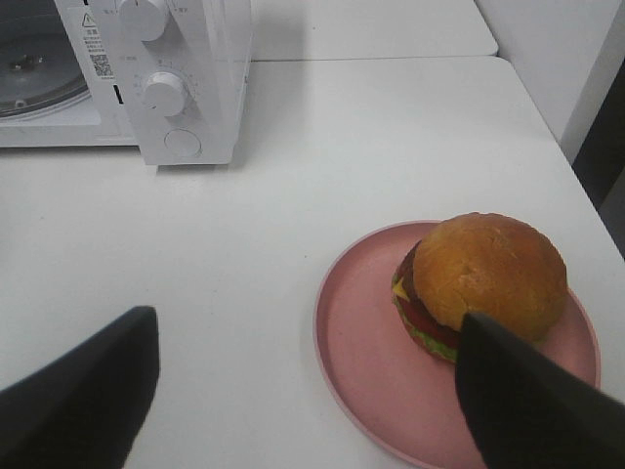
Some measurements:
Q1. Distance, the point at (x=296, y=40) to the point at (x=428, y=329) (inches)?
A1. ~20.8 in

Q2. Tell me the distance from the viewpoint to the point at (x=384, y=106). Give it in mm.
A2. ~607 mm

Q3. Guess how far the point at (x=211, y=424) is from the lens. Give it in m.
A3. ~0.341 m

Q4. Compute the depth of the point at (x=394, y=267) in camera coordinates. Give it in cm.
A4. ~41.6 cm

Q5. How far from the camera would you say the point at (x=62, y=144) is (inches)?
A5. ~20.5 in

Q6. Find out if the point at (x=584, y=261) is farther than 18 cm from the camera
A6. Yes

